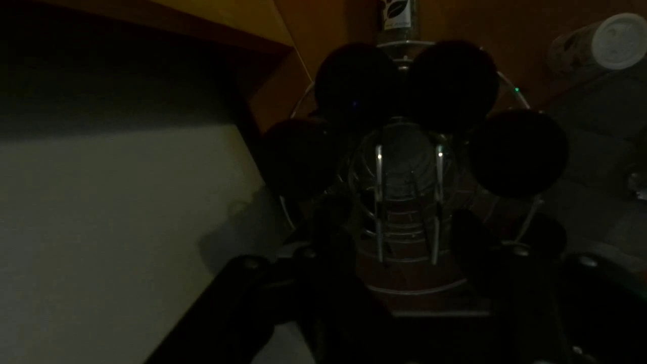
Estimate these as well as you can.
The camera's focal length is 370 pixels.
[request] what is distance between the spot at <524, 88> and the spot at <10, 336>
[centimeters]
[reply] 44.7 centimeters
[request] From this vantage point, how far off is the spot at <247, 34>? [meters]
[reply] 0.307 meters
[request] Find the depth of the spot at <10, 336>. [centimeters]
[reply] 17.2 centimeters
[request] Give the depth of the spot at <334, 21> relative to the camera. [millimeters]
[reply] 408 millimeters
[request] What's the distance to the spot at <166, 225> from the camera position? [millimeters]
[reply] 289 millimeters
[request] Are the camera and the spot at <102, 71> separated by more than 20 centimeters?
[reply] Yes
